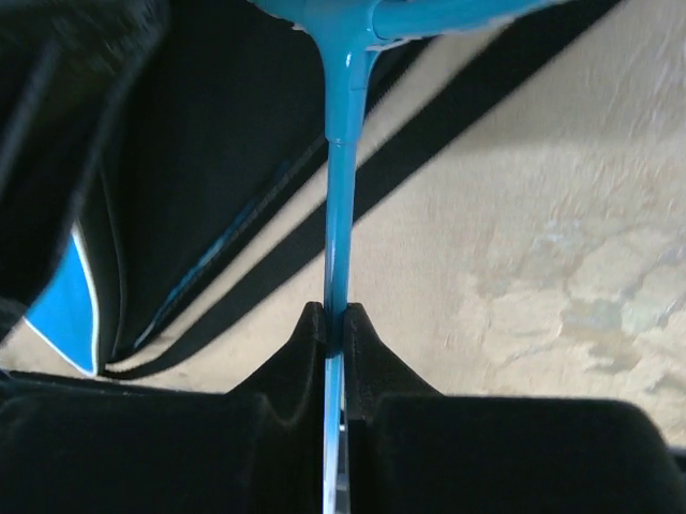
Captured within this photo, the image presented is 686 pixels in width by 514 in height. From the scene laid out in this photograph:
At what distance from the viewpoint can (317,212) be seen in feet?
0.73

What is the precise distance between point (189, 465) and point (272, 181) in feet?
0.64

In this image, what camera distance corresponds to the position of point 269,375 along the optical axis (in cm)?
8.7

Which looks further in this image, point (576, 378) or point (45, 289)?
point (576, 378)

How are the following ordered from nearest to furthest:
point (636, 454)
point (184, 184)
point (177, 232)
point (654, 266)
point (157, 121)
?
point (636, 454)
point (654, 266)
point (157, 121)
point (184, 184)
point (177, 232)

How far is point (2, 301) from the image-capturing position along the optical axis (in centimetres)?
8.5

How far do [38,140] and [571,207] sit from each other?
6.93 inches

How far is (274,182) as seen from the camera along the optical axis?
21.7cm

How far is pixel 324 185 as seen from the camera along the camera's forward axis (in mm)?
213

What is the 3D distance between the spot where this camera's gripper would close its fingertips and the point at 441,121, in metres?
0.09

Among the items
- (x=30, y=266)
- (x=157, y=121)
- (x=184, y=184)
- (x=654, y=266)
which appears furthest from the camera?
(x=184, y=184)

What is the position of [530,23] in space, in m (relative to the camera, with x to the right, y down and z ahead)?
(0.061, -0.076, 0.152)

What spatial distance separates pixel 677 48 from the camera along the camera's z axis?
0.472 feet

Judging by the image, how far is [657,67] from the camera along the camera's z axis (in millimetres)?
148

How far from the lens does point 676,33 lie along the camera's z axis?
0.14 m

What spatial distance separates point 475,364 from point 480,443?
8.96 inches

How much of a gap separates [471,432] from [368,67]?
0.09 metres

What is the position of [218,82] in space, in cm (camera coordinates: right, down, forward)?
(-5.1, -7.1, 19.0)

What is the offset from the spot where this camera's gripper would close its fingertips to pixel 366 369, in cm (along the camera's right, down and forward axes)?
(0.7, 0.4, -5.9)

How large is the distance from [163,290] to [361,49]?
0.23 m

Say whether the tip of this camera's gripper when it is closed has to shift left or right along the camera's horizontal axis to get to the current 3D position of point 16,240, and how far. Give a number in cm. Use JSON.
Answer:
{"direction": "left", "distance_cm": 6.4}

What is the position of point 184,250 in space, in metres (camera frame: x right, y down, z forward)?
(-0.088, -0.004, 0.258)

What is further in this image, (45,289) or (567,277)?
(567,277)

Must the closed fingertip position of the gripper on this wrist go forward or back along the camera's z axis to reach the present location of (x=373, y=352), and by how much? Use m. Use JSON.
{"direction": "back", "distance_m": 0.049}

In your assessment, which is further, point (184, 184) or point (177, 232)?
point (177, 232)

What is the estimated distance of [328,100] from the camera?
0.343ft

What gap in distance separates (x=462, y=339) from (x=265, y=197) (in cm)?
12.3
